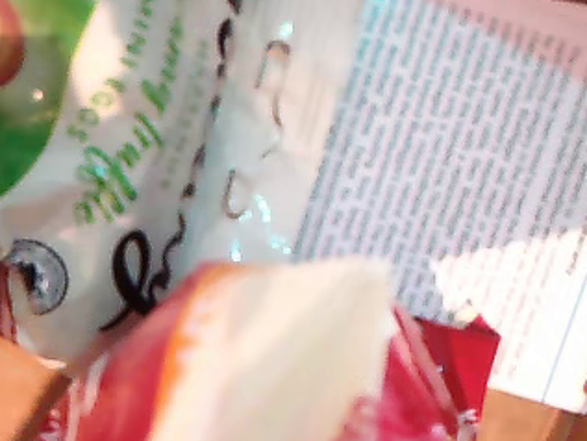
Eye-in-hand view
**Could you estimate how far the point at x=517, y=71 is from the camera (centimetres)? No need to be exact. Write numbers in words.**
eighteen centimetres

**What's the front-to-back distance from the point at x=141, y=99 to the point at x=576, y=212, relative to the camera (centimetres)? No need to be exact. Write numbers in words.**
five centimetres

**How far does the point at x=213, y=110 sit from the point at x=576, y=212 (centimetres)? No need to be exact. Write numbers in words.**
eight centimetres

**Straight-line distance, the point at x=141, y=99 to the point at x=95, y=349 (centimetres)? No need to be exact. Write numbers in words.**
five centimetres

